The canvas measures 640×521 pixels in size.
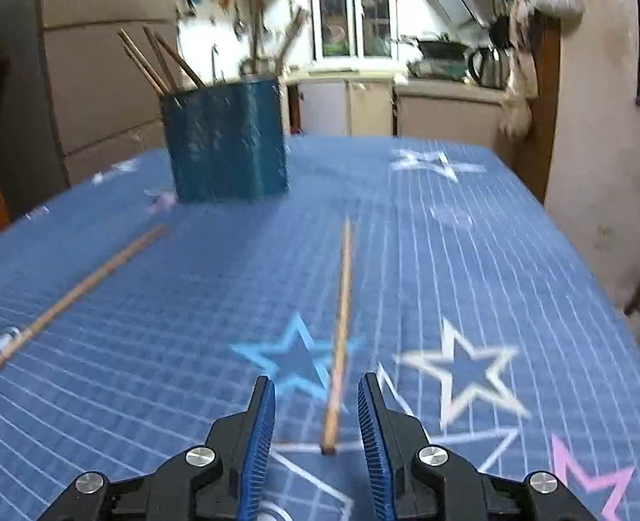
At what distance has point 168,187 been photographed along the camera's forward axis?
20.11 inches

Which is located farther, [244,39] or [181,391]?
[244,39]

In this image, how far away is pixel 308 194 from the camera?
428 millimetres

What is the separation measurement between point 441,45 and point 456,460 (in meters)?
2.17

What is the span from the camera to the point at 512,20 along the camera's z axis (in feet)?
3.32

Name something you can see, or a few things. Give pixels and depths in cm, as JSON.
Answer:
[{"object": "teal utensil holder", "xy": [225, 142], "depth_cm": 38.4}]

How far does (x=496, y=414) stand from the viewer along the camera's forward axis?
6.11 inches

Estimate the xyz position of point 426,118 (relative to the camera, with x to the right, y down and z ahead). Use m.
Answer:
(0.434, -0.586, 1.422)

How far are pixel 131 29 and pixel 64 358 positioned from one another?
1.08 meters

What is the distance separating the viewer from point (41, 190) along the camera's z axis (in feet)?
2.74

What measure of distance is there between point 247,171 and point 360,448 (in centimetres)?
32.2

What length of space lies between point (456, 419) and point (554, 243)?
233mm

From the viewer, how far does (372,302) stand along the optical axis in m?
0.24

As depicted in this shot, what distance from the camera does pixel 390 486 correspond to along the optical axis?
7.0cm

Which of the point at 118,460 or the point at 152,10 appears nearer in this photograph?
the point at 118,460

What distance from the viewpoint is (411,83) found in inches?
55.25

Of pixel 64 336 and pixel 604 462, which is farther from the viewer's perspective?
pixel 64 336

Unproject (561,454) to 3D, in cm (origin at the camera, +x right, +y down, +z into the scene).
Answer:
(11.2, 8.6, 12.9)
